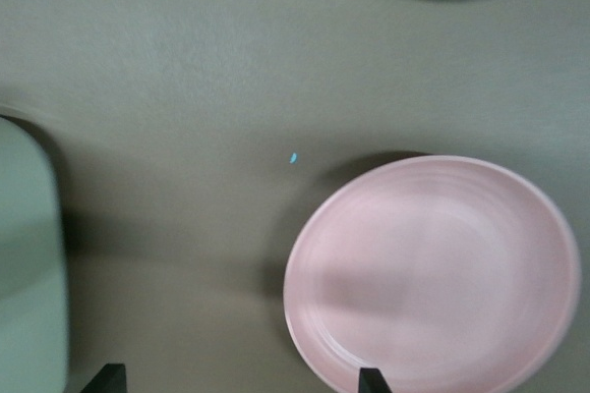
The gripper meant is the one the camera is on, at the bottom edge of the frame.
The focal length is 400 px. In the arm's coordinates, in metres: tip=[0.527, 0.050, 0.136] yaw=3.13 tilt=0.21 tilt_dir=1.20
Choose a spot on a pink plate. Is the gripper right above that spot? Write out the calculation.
Pink plate: at (432, 275)
Where the gripper would land: (267, 267)
Gap right in the picture ≈ 0.123 m
Gap up in the picture ≈ -0.006 m
Picture right, in the arm's axes = (cos(yaw), sin(yaw)) = (cos(3.13), sin(3.13)) = (-1.000, 0.012)
Picture up, in the arm's axes = (-sin(yaw), cos(yaw)) = (-0.012, -1.000)
Move = gap right × picture right + gap up × picture up = 0.123 × (-1.000, 0.012) + (-0.006) × (-0.012, -1.000) = (-0.123, 0.007) m
New position = tip + move = (0.527, 0.050) + (-0.123, 0.007) = (0.404, 0.057) m
Distance to move = √((-0.123)² + 0.007²) = 0.123 m
Lined up (within 0.02 m)? 0.123 ≥ 0.02, so no
